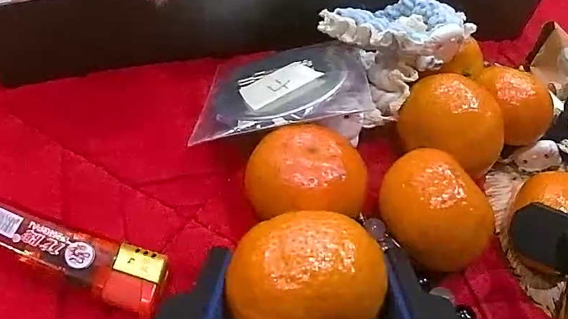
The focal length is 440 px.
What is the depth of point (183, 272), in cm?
12.2
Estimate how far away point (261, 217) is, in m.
0.131
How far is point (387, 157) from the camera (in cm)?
16.6
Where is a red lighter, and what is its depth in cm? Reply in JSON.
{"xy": [55, 248], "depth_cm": 10.5}
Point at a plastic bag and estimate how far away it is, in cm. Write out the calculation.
Location: (283, 92)
Endpoints: (205, 103), (366, 75)
Apparent span = sqrt((366 - 205)^2 + (103 - 75)^2) = 163 px
Real span: about 5.9 cm
Depth = focal length * real span / apparent span = 440 * 5.9 / 163 = 15.9 cm
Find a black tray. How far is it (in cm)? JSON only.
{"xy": [233, 21], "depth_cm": 17.5}
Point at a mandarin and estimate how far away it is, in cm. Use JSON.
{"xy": [306, 284], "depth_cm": 9.4}
